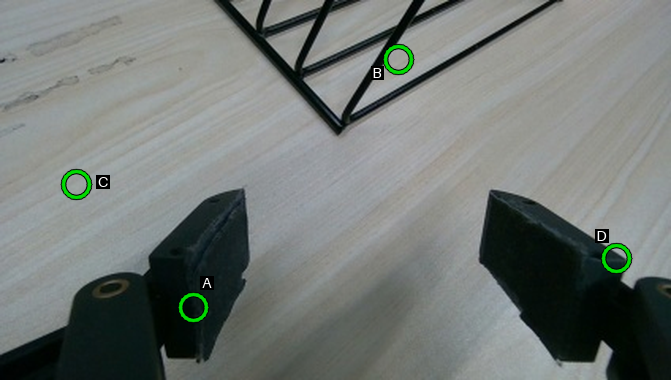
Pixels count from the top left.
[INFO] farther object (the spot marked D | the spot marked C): spot marked C
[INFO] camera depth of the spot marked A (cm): 6.6
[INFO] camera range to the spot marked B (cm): 17.8
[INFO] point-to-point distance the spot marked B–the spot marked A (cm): 15.6
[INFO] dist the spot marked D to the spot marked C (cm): 16.1
